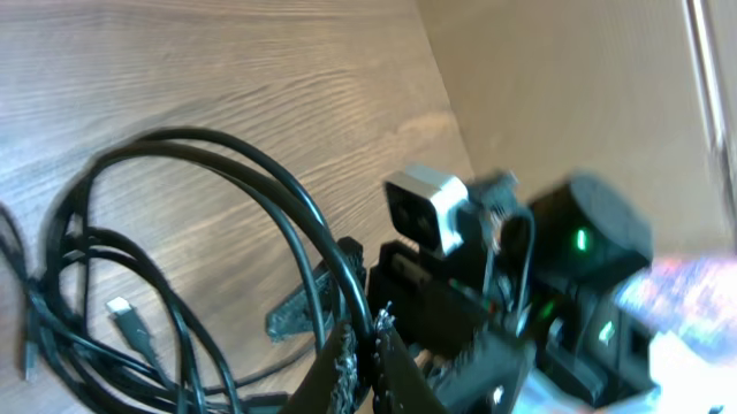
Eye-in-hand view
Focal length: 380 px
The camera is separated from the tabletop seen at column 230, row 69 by 17.2in.
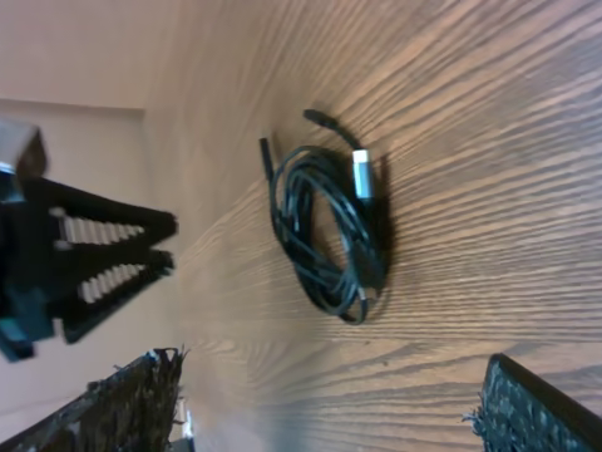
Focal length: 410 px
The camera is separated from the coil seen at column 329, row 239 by 12.3in.
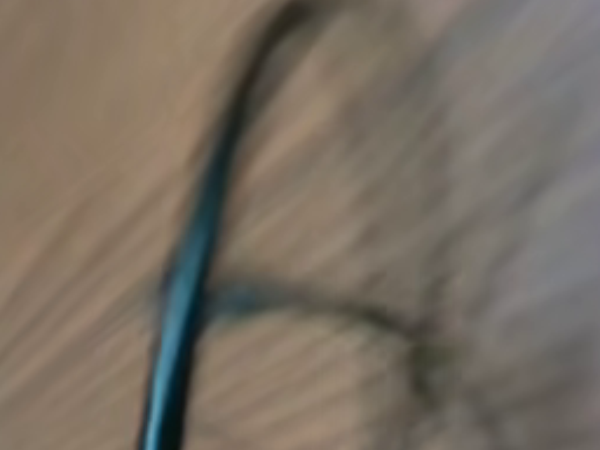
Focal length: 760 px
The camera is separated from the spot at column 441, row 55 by 7.3in.
